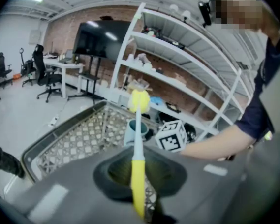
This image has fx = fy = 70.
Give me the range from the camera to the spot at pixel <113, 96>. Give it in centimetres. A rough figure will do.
roughly 169 cm
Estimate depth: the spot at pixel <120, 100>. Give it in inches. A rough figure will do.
roughly 68 in
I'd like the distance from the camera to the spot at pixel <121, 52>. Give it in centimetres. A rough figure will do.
roughly 78 cm
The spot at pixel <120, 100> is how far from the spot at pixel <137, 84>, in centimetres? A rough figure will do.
roughly 76 cm
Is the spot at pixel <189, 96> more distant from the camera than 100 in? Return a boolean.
false
